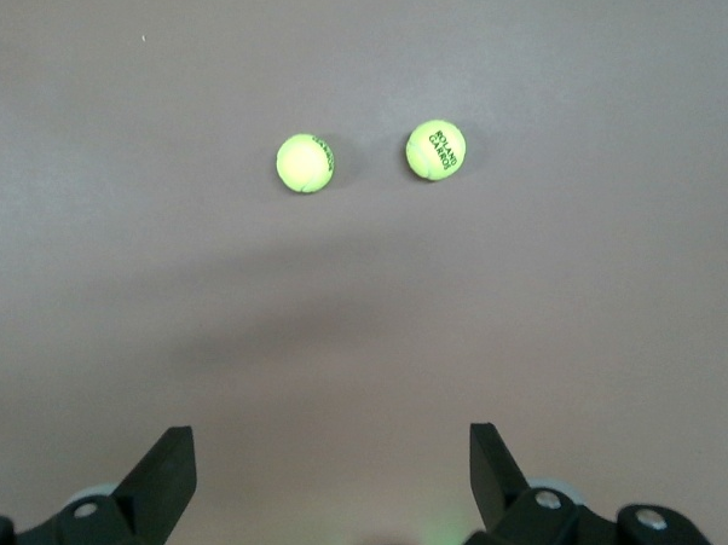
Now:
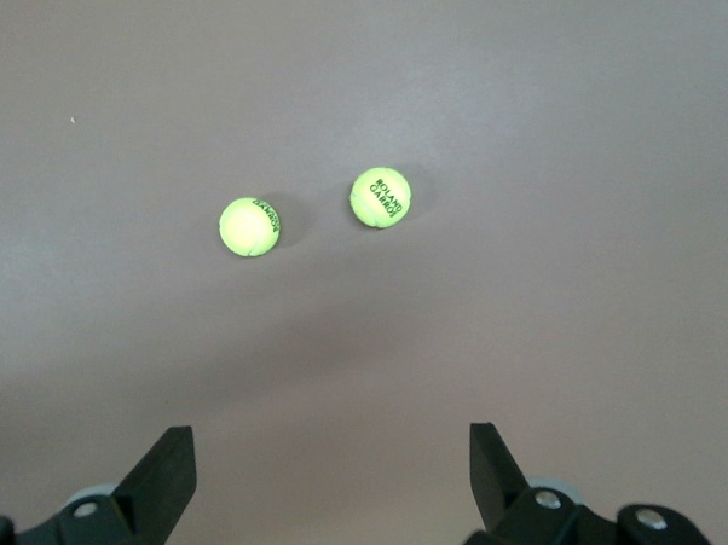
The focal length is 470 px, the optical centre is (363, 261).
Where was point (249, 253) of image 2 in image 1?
[302, 188]
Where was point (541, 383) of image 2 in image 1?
[561, 349]
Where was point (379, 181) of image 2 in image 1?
[438, 133]
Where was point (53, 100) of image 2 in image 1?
[127, 16]
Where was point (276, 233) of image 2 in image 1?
[330, 173]
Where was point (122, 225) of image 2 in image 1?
[180, 148]
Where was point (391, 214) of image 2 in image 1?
[445, 166]
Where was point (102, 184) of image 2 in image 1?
[165, 105]
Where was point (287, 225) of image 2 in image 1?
[342, 166]
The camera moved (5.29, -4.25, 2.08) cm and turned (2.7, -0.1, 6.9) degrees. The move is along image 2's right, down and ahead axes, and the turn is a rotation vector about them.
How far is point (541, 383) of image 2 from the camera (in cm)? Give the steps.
In image 1: (561, 349)
Lens distortion: small
With the camera's turn undone = (561, 349) rotated by (-2.7, 0.1, -6.9) degrees = (574, 347)
Shift in y = 347 - 383 = -36 px
Pixels from centre = 347 - 261 = 86 px
Depth = (focal length * move down - pixels from centre * move ahead) / shift = (470 * (-4.25) - 86 * 2.08) / (-36) = (-1997.5 - 178.88) / (-36) = -2176.38 / (-36) = 60.5 cm
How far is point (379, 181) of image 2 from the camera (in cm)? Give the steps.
In image 1: (438, 133)
Lens distortion: small
With the camera's turn undone = (438, 133) rotated by (-2.7, 0.1, -6.9) degrees = (424, 148)
Shift in x = 424 - 379 = 45 px
Pixels from centre = 424 - 363 = 61 px
Depth = (focal length * move right - pixels from centre * move ahead) / shift = (470 * 5.29 - 61 * 2.08) / 45 = (2486.3 - 126.88) / 45 = 2359.42 / 45 = 52.4 cm
